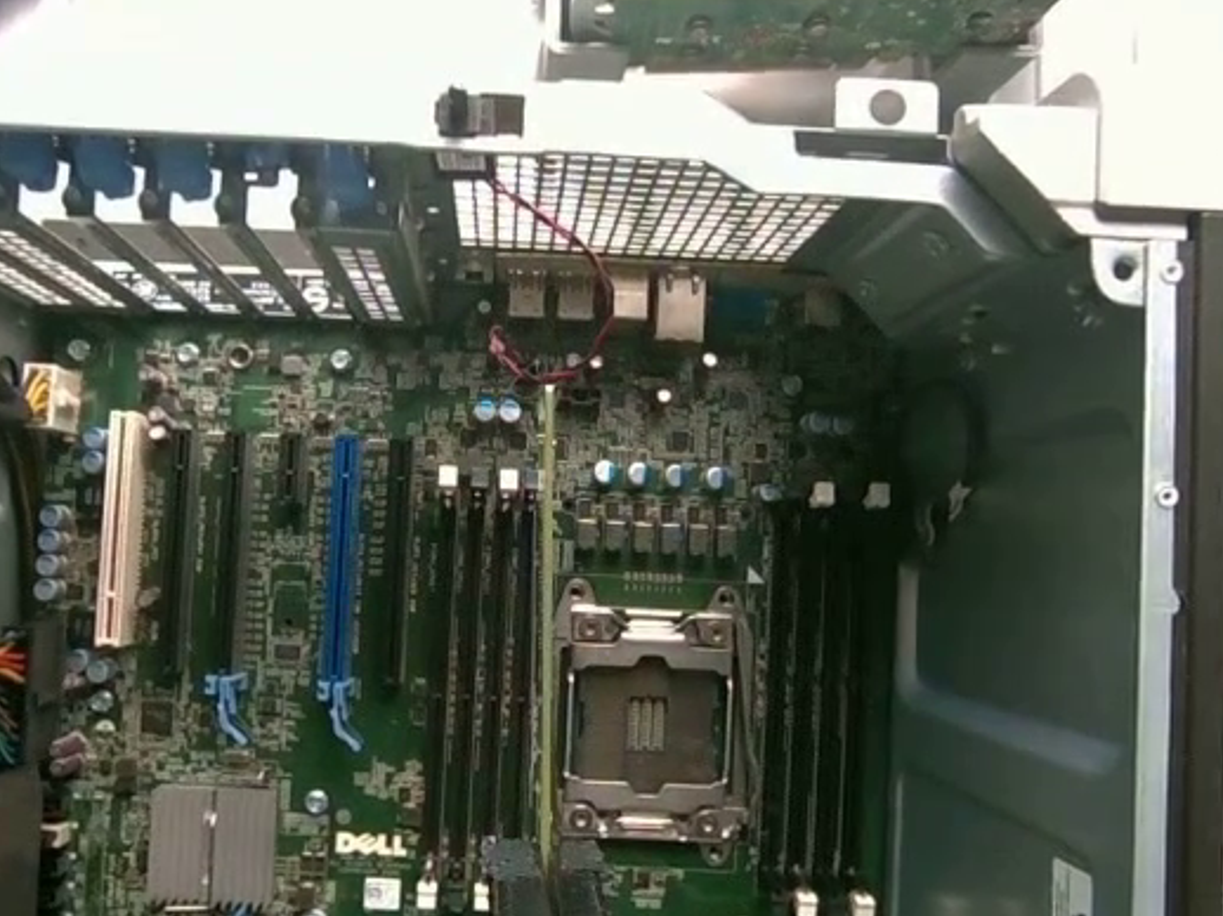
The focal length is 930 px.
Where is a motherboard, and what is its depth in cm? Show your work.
Pixel: (414, 605)
Opposite edges: (66, 686), (887, 647)
Size in pixels = sqrt((887 - 66)^2 + (686 - 647)^2) = 822 px
Actual size: about 30.4 cm
Depth = focal length * actual size / size in pixels = 930 * 30.4 / 822 = 34.4 cm
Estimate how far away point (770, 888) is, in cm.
34.0
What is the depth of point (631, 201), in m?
0.268
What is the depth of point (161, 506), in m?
0.349
